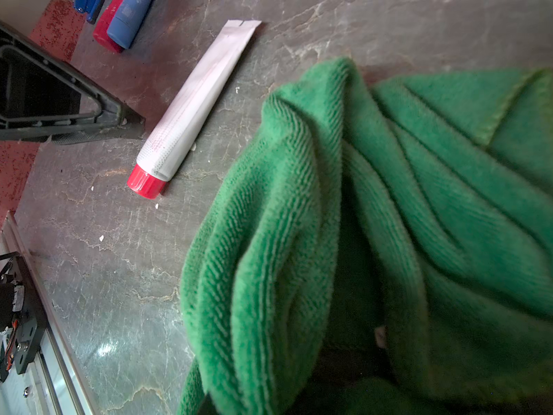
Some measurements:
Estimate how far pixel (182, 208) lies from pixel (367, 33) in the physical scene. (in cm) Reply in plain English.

distance from pixel (367, 33) to pixel (182, 208) is roughly 17.3 centimetres

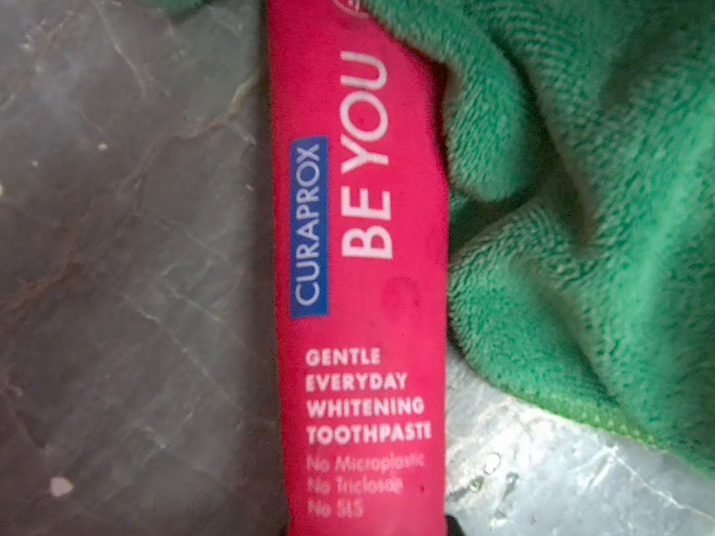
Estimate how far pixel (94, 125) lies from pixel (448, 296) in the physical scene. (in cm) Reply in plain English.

distance from pixel (448, 296) to pixel (94, 125) is roughly 8.8 centimetres

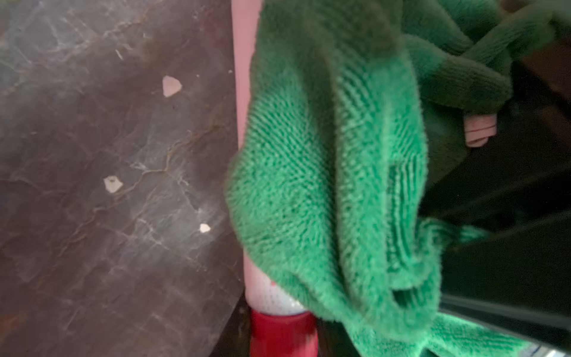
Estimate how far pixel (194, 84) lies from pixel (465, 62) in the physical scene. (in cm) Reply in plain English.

distance from pixel (465, 62) to pixel (194, 84) is roughly 11.7 centimetres

